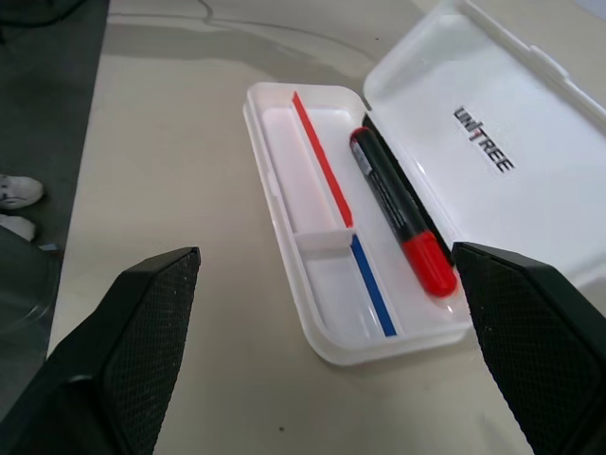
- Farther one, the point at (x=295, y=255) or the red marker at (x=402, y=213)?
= red marker at (x=402, y=213)
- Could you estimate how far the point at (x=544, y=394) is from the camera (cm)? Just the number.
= 6.6
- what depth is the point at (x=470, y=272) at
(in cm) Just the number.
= 9.4
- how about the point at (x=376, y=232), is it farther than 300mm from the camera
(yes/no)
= no
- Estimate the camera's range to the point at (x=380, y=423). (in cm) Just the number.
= 15.5
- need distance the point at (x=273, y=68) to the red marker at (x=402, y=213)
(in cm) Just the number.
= 19.3
